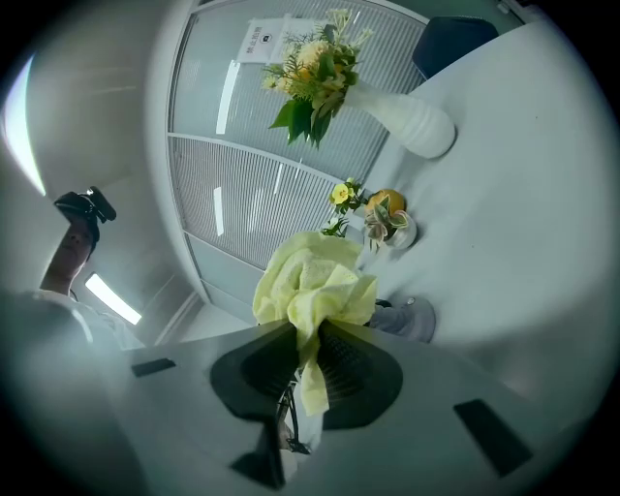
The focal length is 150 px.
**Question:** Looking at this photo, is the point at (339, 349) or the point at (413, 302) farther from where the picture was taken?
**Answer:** From the camera's viewpoint, the farther of the point at (339, 349) and the point at (413, 302) is the point at (413, 302).

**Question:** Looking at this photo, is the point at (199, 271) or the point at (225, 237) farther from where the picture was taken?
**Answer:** From the camera's viewpoint, the farther of the point at (199, 271) and the point at (225, 237) is the point at (199, 271).

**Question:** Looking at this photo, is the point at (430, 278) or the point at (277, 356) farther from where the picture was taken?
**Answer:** From the camera's viewpoint, the farther of the point at (430, 278) and the point at (277, 356) is the point at (430, 278).

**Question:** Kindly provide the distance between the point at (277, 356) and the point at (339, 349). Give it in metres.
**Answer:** Straight-line distance, the point at (277, 356) to the point at (339, 349): 0.037 meters.

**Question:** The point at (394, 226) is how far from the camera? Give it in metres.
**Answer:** The range from the camera to the point at (394, 226) is 0.192 meters.

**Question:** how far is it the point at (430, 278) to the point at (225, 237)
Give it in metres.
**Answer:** The point at (225, 237) lies at a distance from the point at (430, 278) of about 1.628 meters.

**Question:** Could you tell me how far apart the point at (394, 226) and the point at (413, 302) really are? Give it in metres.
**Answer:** The segment joining the point at (394, 226) and the point at (413, 302) has a length of 0.107 meters.

